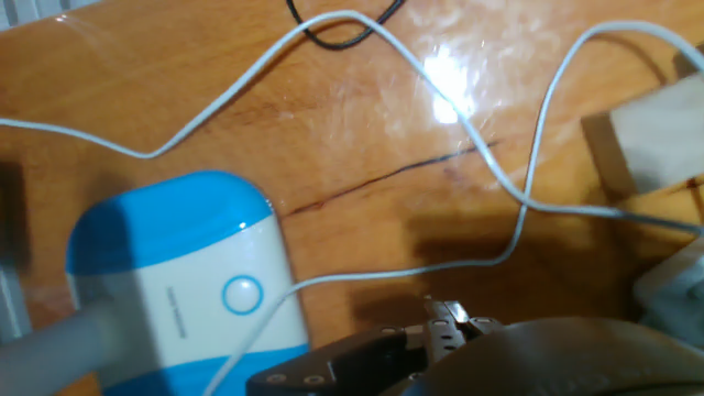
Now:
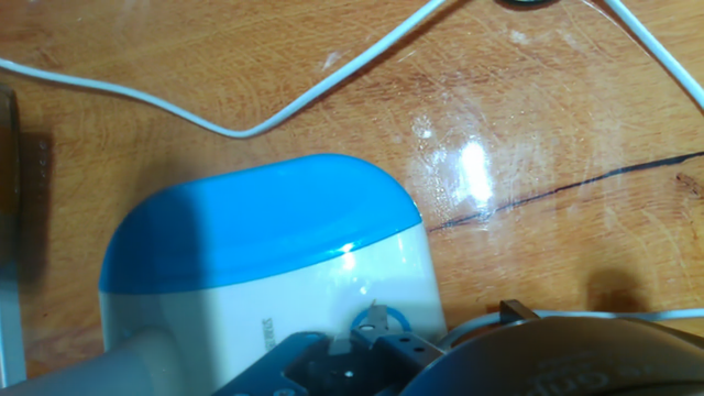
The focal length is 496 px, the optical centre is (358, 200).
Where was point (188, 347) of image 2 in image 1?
[125, 306]
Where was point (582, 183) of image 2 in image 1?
[382, 177]
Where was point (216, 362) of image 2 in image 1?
[145, 316]
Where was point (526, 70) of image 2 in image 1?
[341, 97]
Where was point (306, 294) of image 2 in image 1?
[195, 269]
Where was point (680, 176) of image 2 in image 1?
[447, 169]
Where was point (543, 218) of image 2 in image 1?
[358, 203]
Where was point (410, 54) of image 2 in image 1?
[261, 89]
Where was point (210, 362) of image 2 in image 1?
[140, 315]
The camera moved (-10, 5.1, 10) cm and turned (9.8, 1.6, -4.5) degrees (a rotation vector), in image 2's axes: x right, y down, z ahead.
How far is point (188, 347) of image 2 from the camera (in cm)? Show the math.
Match in image 1: (125, 306)
Lens distortion: small
With the camera's turn undone = (125, 306) rotated by (-9.8, -1.6, 4.5) degrees = (84, 380)
Disparity in x = 84 - 188 = -104 px
Pixels from centre = 84 - 358 = -274 px
Depth = (focal length * move right - pixels from centre * move ahead) / disparity = (496 * (-10) - (-274) * 10) / (-104) = (-4960 - (-2740)) / (-104) = -2220 / (-104) = 21.3 cm
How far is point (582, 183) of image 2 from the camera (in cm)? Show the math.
Match in image 1: (382, 177)
Lens distortion: small
With the camera's turn undone = (382, 177) rotated by (-9.8, -1.6, 4.5) degrees = (367, 264)
Disparity in x = 367 - 582 = -215 px
Pixels from centre = 367 - 358 = 9 px
Depth = (focal length * move right - pixels from centre * move ahead) / disparity = (496 * (-10) - 9 * 10) / (-215) = (-4960 - 90) / (-215) = -5050 / (-215) = 23.5 cm
